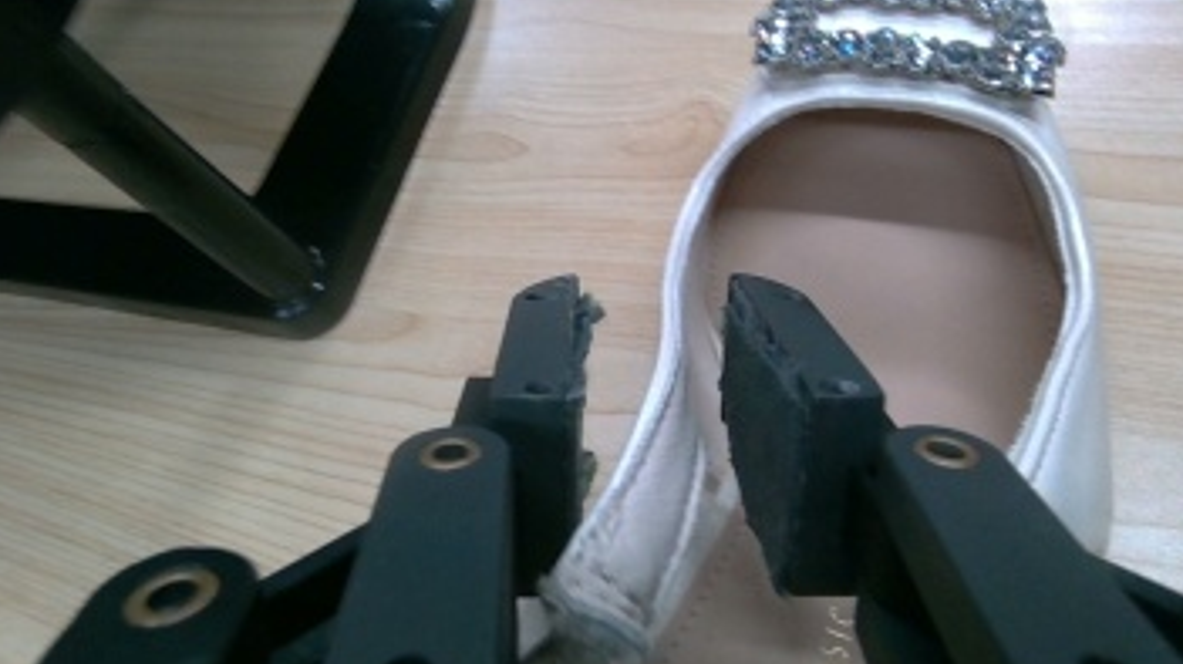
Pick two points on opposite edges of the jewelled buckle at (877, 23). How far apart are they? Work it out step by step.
Actual size ~ 5.3 cm
Edges: (765, 11), (1060, 43)
Apparent size = sqrt((1060 - 765)**2 + (43 - 11)**2) = 297 px
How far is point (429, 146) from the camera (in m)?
0.221
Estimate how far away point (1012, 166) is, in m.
0.136
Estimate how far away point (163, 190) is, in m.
0.152
